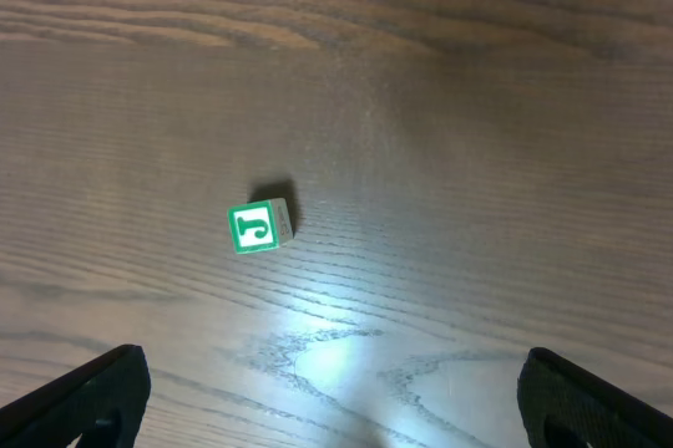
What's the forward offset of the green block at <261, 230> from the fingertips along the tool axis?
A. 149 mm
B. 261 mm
A.
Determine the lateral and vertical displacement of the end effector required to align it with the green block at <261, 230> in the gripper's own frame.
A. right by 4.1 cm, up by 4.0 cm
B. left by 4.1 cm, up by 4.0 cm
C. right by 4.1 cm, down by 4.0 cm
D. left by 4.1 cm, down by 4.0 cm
D.
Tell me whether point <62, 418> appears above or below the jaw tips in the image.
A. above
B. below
B.
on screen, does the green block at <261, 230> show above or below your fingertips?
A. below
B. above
B.
